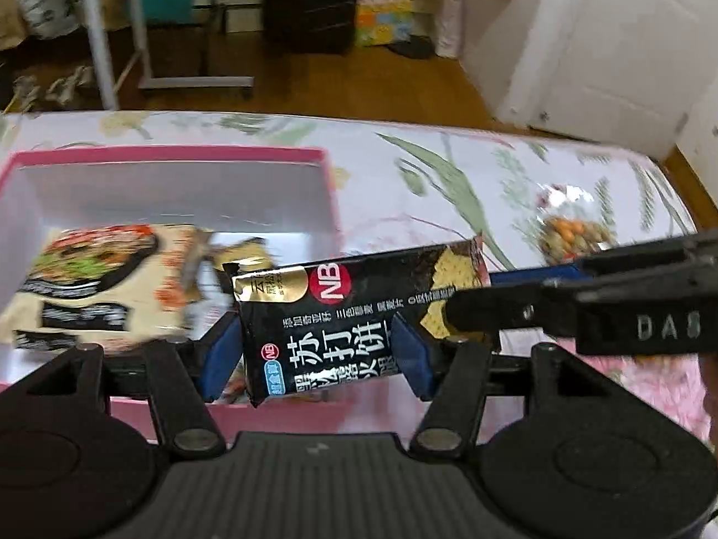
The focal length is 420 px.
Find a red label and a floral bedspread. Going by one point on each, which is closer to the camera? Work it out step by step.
Red label: at (329, 282), depth: about 15.8 cm
Floral bedspread: at (409, 184), depth: about 46.5 cm
Depths: 15.8 < 46.5
Closer: red label
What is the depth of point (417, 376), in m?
0.110
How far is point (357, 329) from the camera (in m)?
0.157
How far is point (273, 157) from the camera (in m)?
0.329
